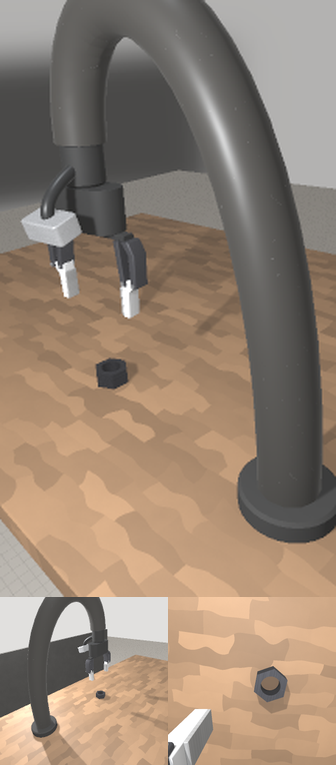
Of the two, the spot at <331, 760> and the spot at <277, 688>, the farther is the spot at <331, 760>.
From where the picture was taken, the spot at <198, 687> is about 22.6 cm away.
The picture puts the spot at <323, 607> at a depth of 18.7 cm.
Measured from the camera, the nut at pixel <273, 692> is 20.8 cm away.
